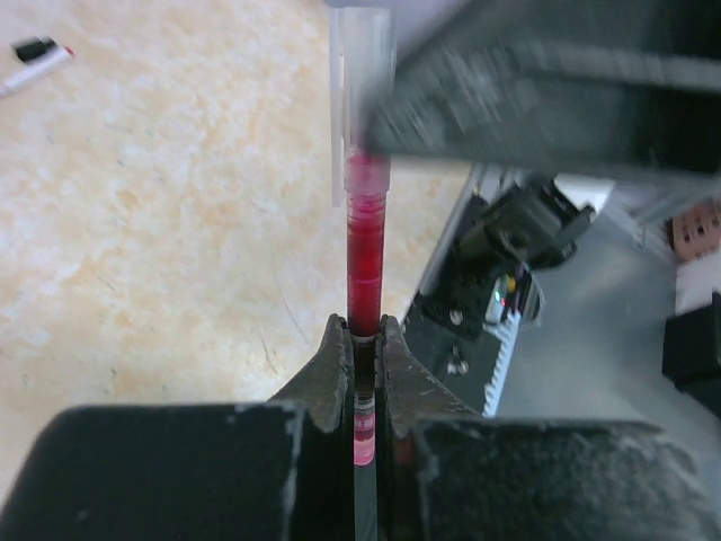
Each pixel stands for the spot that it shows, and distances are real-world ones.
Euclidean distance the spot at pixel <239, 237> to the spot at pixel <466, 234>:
24.9 cm
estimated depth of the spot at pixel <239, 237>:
41.6 cm
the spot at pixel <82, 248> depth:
35.3 cm
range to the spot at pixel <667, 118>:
9.5 cm
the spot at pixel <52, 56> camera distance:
40.8 cm
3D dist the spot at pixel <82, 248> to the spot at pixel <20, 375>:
10.5 cm
